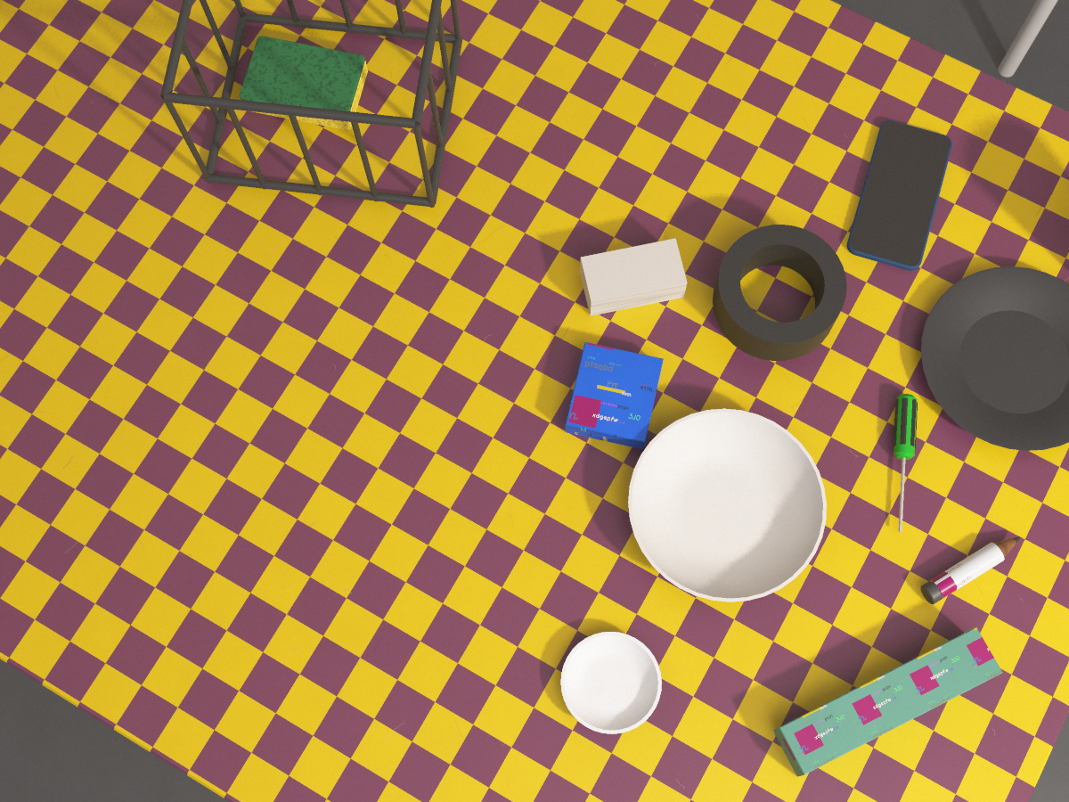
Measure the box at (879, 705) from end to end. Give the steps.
Physical span ≈ 19.3 cm
Opposite edges: (786, 754), (988, 649)
Apparent span = √((988 - 786)² + (754 - 649)²) = 228 px
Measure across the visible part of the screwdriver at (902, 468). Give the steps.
Physical span ≈ 12.4 cm
Opposite edges: (900, 531), (906, 394)
Apparent span = √((906 - 900)² + (531 - 394)²) = 137 px
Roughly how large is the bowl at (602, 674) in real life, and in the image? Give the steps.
Physical span ≈ 8.5 cm
Opposite edges: (575, 647), (647, 719)
Apparent span = √((647 - 575)² + (719 - 647)²) = 102 px
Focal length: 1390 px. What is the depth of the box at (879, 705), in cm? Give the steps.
Distance = focal length × physical span / apparent span = 1390 × 19.3 / 228 = 117.7 cm
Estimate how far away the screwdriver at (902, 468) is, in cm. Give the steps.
Distance = focal length × physical span / apparent span = 1390 × 12.4 / 137 = 125.8 cm
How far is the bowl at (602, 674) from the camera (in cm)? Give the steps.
Distance = focal length × physical span / apparent span = 1390 × 8.5 / 102 = 115.8 cm
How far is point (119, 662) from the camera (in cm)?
120.6
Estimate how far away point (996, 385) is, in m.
1.265
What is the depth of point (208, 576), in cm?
122.8
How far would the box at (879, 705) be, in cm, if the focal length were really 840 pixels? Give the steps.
Distance = focal length × physical span / apparent span = 840 × 19.3 / 228 = 71.1 cm
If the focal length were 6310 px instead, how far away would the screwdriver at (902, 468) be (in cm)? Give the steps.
Distance = focal length × physical span / apparent span = 6310 × 12.4 / 137 = 571.1 cm
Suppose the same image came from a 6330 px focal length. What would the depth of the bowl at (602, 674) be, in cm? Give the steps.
Distance = focal length × physical span / apparent span = 6330 × 8.5 / 102 = 527.5 cm
